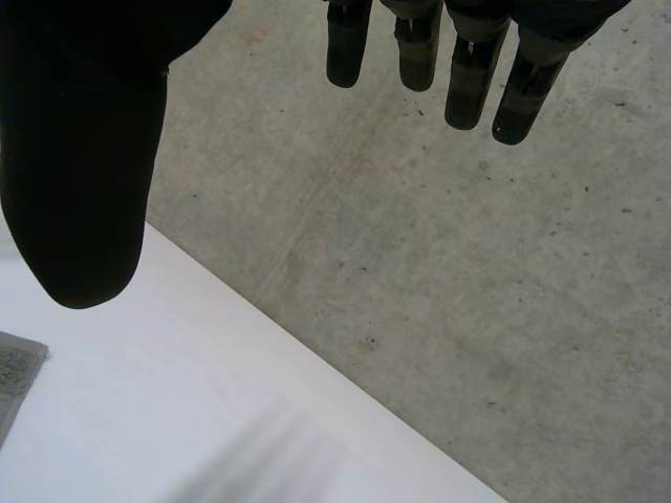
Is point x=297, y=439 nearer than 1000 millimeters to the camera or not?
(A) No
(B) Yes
(B)
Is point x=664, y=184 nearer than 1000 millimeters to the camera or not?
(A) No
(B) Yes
(B)
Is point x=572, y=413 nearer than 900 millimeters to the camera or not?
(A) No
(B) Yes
(B)
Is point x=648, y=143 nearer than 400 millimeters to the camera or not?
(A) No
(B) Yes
(A)
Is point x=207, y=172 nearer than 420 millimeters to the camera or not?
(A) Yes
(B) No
(B)
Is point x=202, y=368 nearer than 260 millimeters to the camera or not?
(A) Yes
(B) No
(B)
